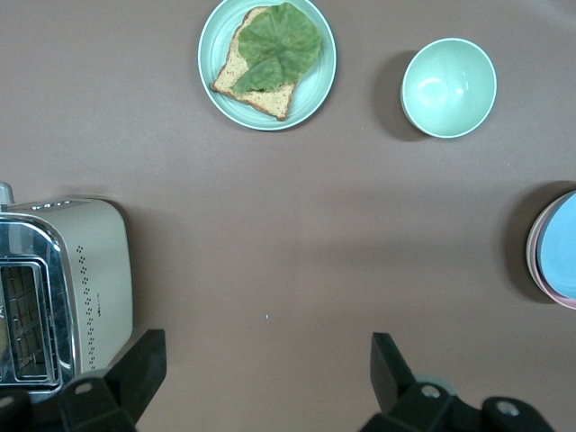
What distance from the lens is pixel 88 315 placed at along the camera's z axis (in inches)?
16.85

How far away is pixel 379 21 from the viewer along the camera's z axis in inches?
20.50

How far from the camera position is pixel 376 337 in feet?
0.478

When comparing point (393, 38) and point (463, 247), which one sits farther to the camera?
point (463, 247)

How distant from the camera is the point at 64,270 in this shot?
38.9 centimetres

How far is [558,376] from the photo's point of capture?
2.046 ft

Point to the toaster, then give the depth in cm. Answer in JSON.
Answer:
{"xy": [64, 287], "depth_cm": 39.2}

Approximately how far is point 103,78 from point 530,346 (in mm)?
837

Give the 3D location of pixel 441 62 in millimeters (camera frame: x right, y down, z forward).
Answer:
(222, -232, 511)

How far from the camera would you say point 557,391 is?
2.061 ft

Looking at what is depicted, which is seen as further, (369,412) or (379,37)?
(369,412)

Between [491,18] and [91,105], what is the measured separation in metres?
0.623

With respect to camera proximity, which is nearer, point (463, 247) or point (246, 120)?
point (246, 120)

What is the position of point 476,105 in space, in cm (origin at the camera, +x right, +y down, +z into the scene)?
(27.3, -16.8, 50.9)

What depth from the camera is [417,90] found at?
522mm

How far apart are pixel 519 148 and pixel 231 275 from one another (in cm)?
51.1

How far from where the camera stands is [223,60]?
0.510 metres

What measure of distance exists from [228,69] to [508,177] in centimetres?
47.3
